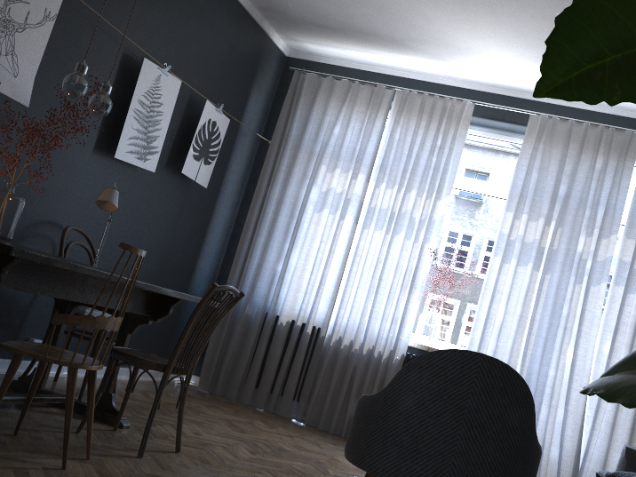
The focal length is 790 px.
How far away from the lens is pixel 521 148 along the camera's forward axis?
19.6ft

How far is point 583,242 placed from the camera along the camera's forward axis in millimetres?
5664

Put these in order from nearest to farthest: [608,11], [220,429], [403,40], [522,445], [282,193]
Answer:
[608,11]
[522,445]
[220,429]
[403,40]
[282,193]

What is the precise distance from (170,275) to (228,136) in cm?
122

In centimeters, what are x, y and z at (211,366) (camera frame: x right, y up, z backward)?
(-85, -103, -642)

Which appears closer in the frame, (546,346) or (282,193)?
(546,346)

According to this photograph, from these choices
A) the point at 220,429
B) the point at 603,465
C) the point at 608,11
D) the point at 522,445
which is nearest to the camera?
the point at 608,11

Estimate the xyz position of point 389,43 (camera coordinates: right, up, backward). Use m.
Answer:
(0.56, 1.52, -6.11)

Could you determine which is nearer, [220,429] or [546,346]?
[220,429]

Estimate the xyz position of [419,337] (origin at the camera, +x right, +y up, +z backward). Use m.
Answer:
(0.79, -0.77, -6.09)

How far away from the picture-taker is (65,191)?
478 centimetres

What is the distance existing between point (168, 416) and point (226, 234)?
2295 millimetres

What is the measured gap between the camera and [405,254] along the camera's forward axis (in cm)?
606

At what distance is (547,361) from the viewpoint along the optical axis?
5.54 m

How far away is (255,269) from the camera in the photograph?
647 cm

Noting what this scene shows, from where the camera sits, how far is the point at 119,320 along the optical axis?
3.13m

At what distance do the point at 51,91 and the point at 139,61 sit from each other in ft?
2.60

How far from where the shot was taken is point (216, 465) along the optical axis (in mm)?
3728

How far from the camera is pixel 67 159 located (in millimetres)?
4737

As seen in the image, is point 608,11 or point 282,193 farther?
point 282,193

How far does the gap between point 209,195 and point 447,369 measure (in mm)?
4218

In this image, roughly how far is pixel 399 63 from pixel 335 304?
205cm

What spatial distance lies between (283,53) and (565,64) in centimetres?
644
